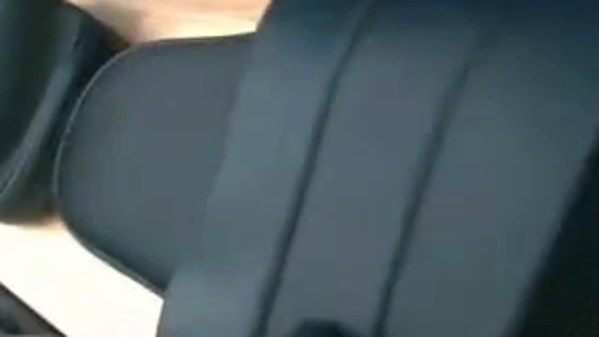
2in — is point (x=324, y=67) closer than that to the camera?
no
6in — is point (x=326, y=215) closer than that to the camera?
yes
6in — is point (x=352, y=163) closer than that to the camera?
yes
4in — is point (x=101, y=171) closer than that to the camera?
no
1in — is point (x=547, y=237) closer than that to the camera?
no
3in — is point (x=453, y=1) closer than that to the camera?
no
